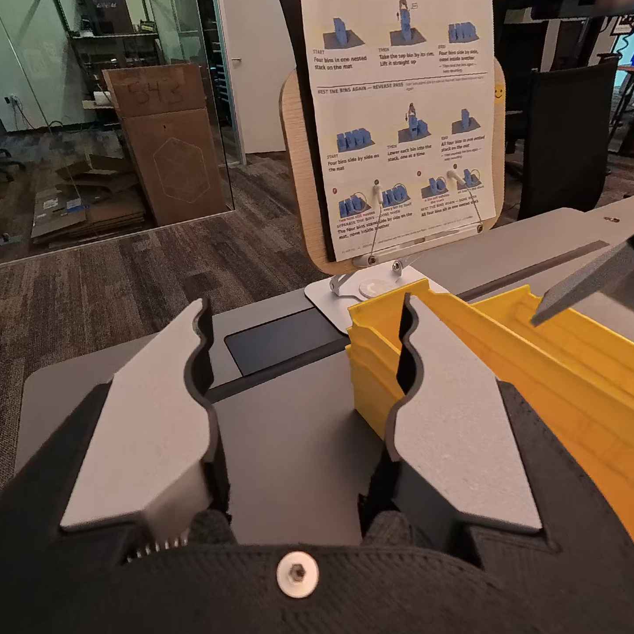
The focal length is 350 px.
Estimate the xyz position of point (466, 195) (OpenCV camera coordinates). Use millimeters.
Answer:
(214, -173, 521)

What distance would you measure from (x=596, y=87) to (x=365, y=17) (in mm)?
1096

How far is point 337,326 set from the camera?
56.6cm

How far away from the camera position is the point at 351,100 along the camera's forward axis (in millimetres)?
413

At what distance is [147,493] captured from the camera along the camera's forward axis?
0.206ft

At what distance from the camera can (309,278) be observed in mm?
2033

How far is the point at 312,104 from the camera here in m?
0.392

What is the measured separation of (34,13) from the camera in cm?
423.3

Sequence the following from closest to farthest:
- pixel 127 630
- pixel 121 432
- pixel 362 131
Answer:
1. pixel 127 630
2. pixel 121 432
3. pixel 362 131

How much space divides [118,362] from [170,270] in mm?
1774

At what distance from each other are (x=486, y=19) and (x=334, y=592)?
0.630 metres

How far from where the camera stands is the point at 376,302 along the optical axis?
1.201 ft

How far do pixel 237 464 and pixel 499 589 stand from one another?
0.375 meters

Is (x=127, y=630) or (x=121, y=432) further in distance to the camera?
(x=121, y=432)

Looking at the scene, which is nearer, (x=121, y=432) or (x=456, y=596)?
(x=456, y=596)

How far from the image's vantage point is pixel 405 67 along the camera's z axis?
0.434m

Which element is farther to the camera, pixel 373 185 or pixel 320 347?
pixel 320 347

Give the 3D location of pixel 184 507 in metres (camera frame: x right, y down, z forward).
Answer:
(-0.026, 0.037, 0.067)

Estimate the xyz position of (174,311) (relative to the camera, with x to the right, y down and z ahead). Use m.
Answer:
(-0.737, -0.022, 1.803)

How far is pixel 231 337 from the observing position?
0.550m

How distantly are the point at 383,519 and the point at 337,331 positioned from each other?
504 mm

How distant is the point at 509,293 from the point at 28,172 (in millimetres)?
5058

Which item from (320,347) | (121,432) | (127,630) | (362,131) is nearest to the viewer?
(127,630)
